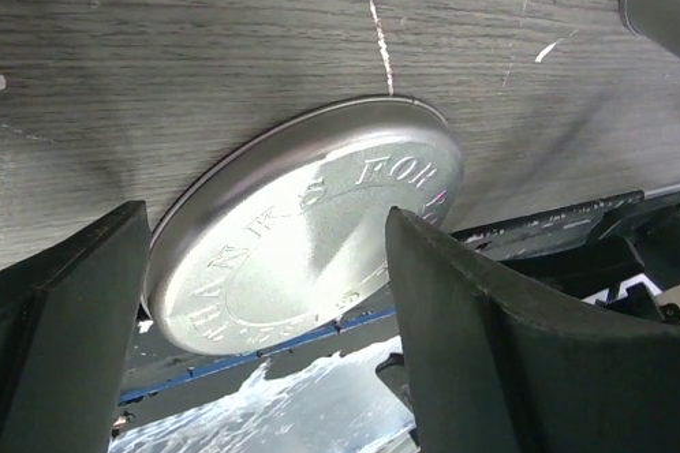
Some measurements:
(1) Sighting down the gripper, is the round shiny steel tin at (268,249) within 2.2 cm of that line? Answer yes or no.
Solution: No
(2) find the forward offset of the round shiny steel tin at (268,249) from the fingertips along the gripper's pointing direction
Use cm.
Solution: 0.8 cm
